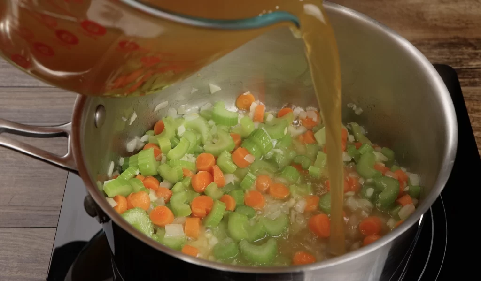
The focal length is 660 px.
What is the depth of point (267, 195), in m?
0.465
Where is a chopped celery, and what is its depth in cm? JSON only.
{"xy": [221, 144], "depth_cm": 47.9}
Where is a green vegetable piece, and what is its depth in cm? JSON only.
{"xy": [259, 252], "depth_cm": 41.0}
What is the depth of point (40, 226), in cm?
43.5
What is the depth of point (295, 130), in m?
0.505
